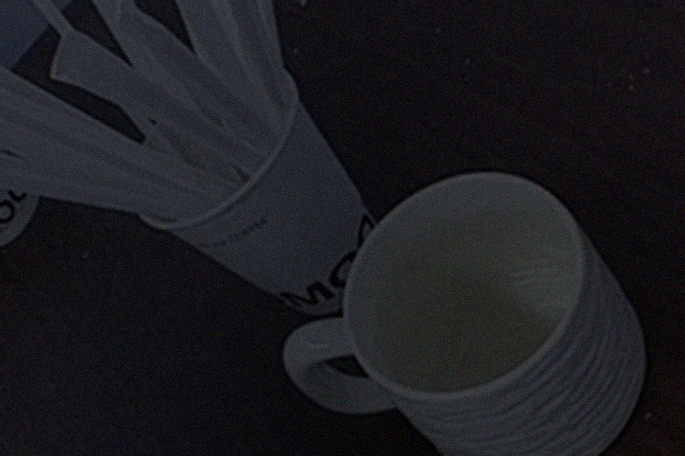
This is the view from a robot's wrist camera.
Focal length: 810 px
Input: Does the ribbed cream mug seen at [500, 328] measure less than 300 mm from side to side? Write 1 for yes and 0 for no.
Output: 1
